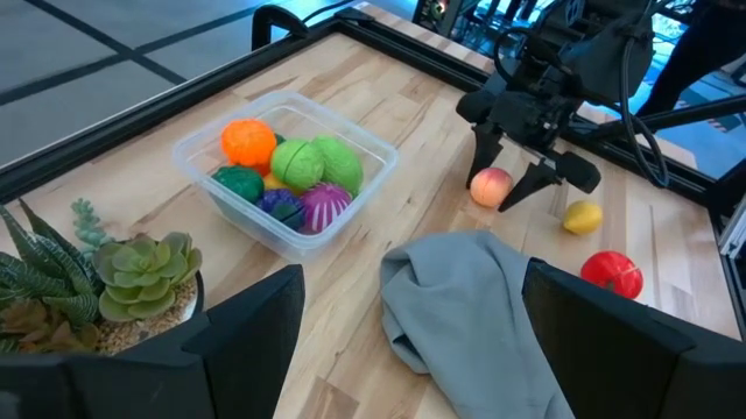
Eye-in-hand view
Query: In image coordinates where x increases rightward, what sign, negative or positive, does the horizontal displacement from the ribbed orange toy fruit near column 247, row 139 to the yellow lemon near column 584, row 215 have?
Result: positive
Query: Suppose a pointer is wrongly resting on the yellow lemon instead of the ribbed orange toy fruit near column 247, row 139. To fix it, should it slide right or left in the picture?
Result: left
